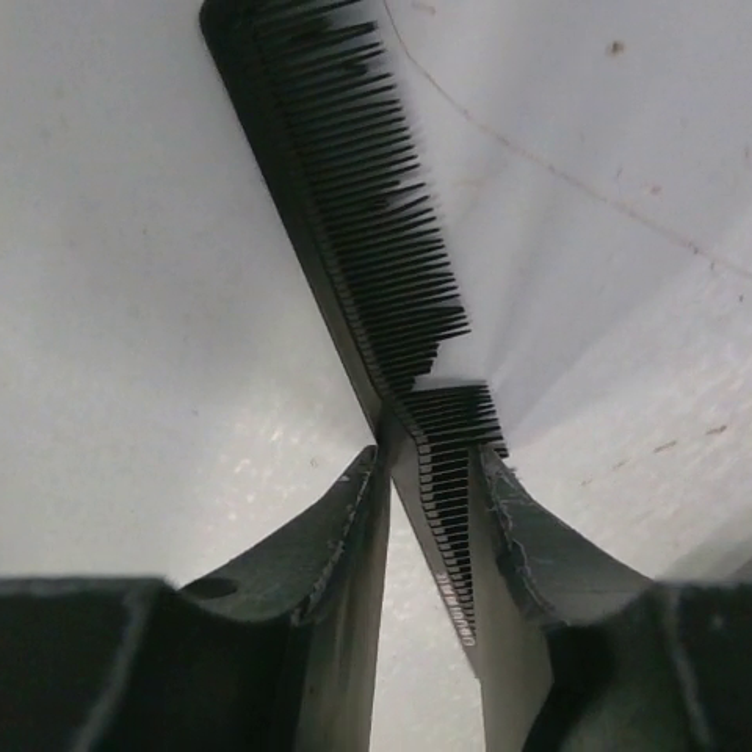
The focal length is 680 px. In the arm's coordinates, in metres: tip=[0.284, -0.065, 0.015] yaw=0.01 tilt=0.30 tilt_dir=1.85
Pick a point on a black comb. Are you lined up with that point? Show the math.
Black comb: at (298, 47)
Spot straight below the gripper: (428, 447)
Offset right in the image: about -0.019 m
Offset up in the image: about 0.083 m
Image right, in the arm's axes = (cos(yaw), sin(yaw)) = (cos(0.01), sin(0.01)) = (1.000, 0.010)
Image up, in the arm's axes = (-sin(yaw), cos(yaw)) = (-0.010, 1.000)
Move = offset right * image right + offset up * image up = -0.019 * (1.000, 0.010) + 0.083 * (-0.010, 1.000) = (-0.020, 0.083) m
Goal = tip + move = (0.284, -0.065) + (-0.020, 0.083) = (0.264, 0.018) m
Distance to move = sqrt((-0.020)^2 + 0.083^2) = 0.085 m
Lined up (within 0.02 m)? 0.085 >= 0.02, so no
